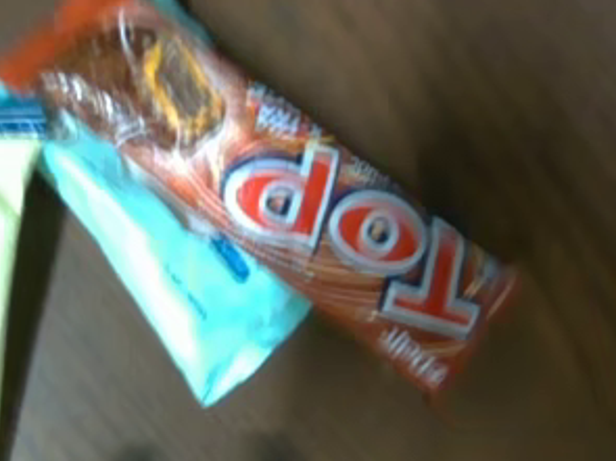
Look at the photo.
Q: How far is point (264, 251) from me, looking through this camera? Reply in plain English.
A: Relative to the camera, point (264, 251) sits at a depth of 20.4 cm.
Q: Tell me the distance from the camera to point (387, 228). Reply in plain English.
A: In camera coordinates, point (387, 228) has a depth of 20.9 cm.
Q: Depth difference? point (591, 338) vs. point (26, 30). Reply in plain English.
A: The offset in depth of point (591, 338) relative to point (26, 30) is 5.3 cm.
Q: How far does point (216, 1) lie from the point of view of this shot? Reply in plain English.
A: The photo places point (216, 1) at a depth of 24.5 cm.
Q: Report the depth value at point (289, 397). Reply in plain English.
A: Point (289, 397) appears at a camera distance of 24.2 cm.
